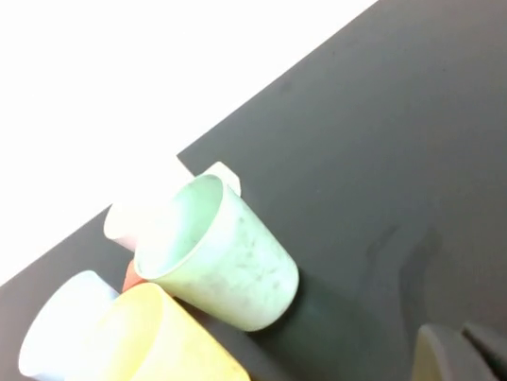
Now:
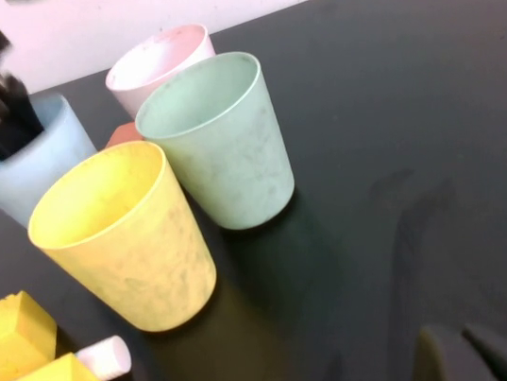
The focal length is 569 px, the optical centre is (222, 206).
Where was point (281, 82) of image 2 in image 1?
[262, 171]
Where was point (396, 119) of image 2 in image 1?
[370, 178]
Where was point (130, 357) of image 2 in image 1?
out of view
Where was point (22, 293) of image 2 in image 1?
out of view
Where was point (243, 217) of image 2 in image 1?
[259, 317]
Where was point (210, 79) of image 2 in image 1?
[189, 203]
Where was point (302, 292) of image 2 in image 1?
[332, 377]
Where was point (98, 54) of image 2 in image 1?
[99, 192]
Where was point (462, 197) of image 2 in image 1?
[448, 239]
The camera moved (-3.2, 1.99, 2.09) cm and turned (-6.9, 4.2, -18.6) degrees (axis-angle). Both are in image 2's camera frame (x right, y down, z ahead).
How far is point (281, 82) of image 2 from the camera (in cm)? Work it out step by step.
Same point in image 1: (262, 171)
Lens distortion: small
Corrected for the turn = (262, 171) rotated by (6.9, -4.2, 18.6) degrees = (241, 111)
Parallax in x = 241 - 281 = -40 px
Pixels from centre = 241 - 222 = 19 px
Depth = (focal length * move right - pixels from centre * move ahead) / parallax = (569 * (-3.2) - 19 * 2.09) / (-40) = (-1820.8 - 39.71) / (-40) = -1860.51 / (-40) = 46.5 cm
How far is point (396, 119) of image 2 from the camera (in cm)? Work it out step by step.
Same point in image 1: (370, 178)
Lens distortion: small
Corrected for the turn = (370, 178) rotated by (6.9, -4.2, 18.6) degrees = (340, 153)
Parallax in x = 340 - 396 = -56 px
Pixels from centre = 340 - 222 = 118 px
Depth = (focal length * move right - pixels from centre * move ahead) / parallax = (569 * (-3.2) - 118 * 2.09) / (-56) = (-1820.8 - 246.62) / (-56) = -2067.42 / (-56) = 36.9 cm
